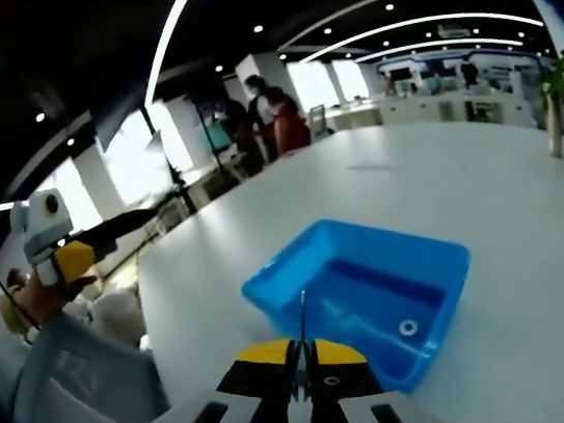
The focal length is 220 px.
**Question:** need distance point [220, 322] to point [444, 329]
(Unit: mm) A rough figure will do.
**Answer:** about 239 mm

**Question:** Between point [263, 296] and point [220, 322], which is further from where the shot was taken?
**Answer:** point [220, 322]

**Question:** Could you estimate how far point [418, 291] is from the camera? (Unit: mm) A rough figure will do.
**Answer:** about 166 mm

